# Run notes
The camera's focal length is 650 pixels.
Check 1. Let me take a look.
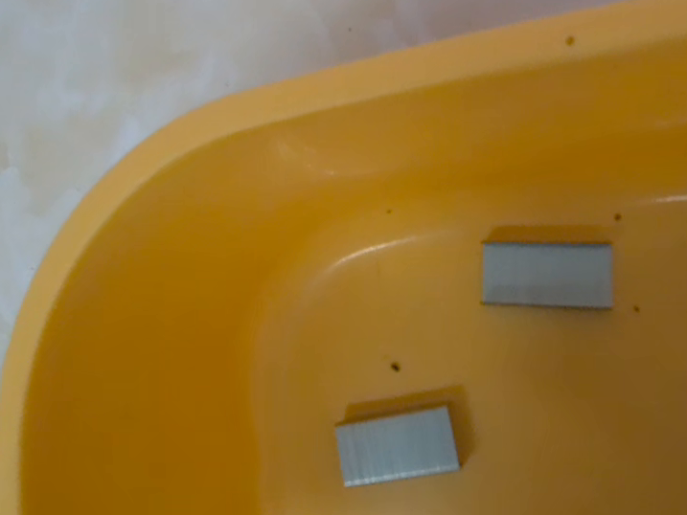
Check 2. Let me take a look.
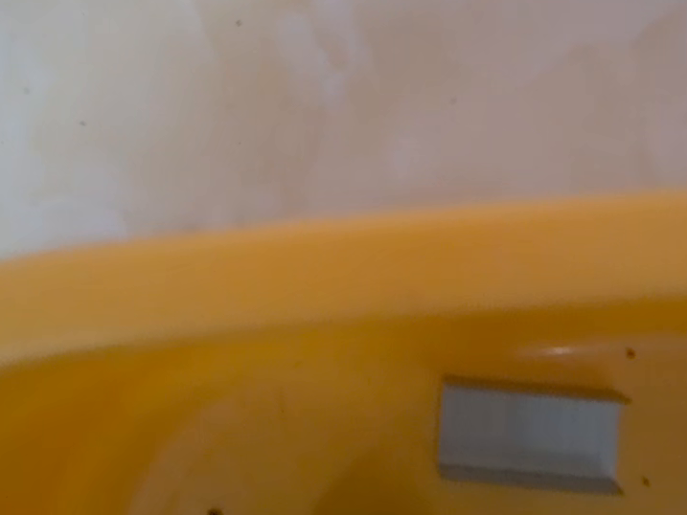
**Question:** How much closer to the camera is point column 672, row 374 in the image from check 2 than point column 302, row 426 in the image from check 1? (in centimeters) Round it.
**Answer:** 6 centimetres

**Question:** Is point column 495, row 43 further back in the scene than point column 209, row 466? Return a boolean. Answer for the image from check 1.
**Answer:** False

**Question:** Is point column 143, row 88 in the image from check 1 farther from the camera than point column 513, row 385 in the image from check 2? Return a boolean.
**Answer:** True

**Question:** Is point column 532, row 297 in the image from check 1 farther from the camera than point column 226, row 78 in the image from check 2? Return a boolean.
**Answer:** True

